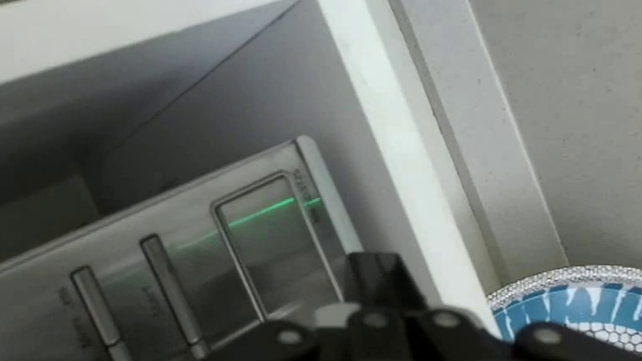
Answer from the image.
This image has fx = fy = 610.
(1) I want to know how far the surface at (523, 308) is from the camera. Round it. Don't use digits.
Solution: sixty-three centimetres
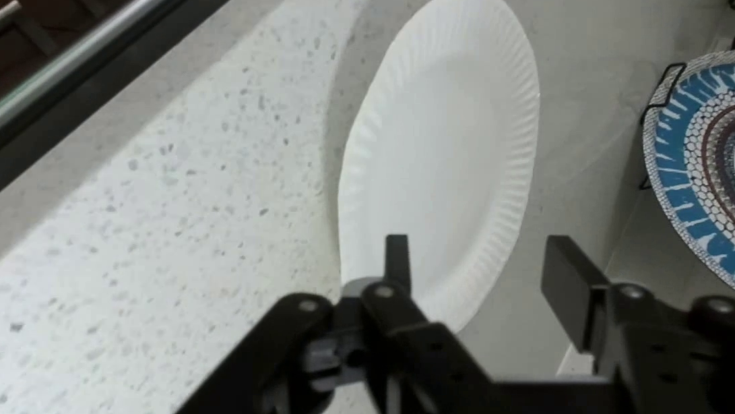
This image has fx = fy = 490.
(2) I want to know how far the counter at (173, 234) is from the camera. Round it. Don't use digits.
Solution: seventeen centimetres
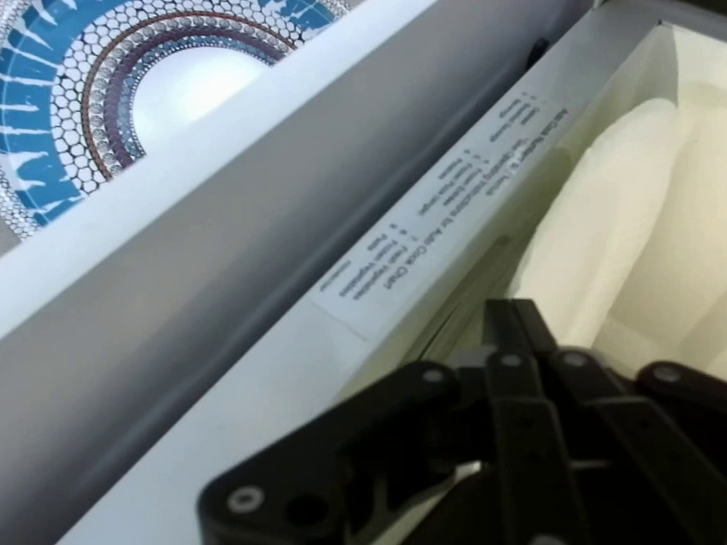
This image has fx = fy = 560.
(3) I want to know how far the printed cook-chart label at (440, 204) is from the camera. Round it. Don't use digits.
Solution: nineteen centimetres
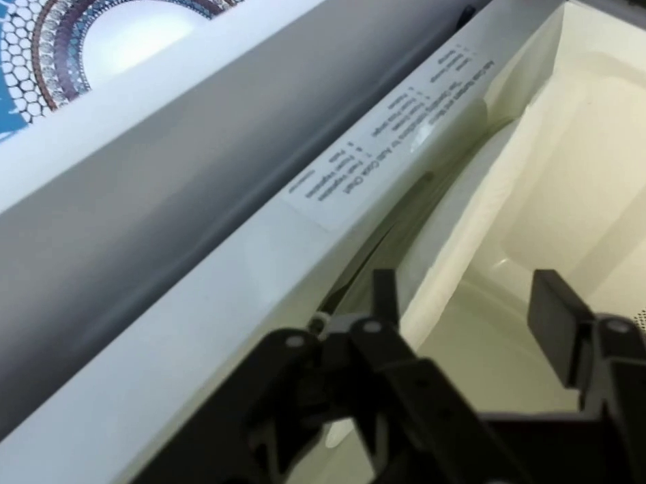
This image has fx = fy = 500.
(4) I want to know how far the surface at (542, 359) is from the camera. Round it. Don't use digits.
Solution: forty-three centimetres
